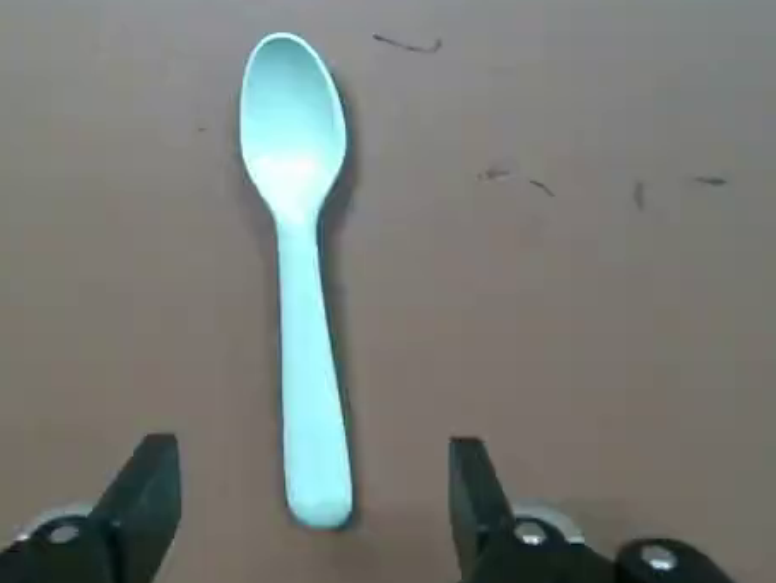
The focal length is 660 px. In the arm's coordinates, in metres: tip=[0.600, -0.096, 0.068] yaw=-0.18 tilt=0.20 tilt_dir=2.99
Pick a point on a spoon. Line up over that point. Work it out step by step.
Spoon: at (301, 274)
Going straight down, the gripper lands at: (366, 370)
Gap right in the picture ≈ -0.019 m
Gap up in the picture ≈ 0.032 m
Picture right, in the arm's axes = (cos(yaw), sin(yaw)) = (cos(-0.18), sin(-0.18)) = (0.984, -0.179)
Picture up, in the arm's axes = (-sin(yaw), cos(yaw)) = (0.179, 0.984)
Move = gap right × picture right + gap up × picture up = -0.019 × (0.984, -0.179) + 0.032 × (0.179, 0.984) = (-0.013, 0.035) m
New position = tip + move = (0.600, -0.096) + (-0.013, 0.035) = (0.587, -0.061) m
Distance to move = √((-0.013)² + 0.035²) = 0.037 m
Lined up to begin with (within 0.02 m)? 0.037 ≥ 0.02, so no
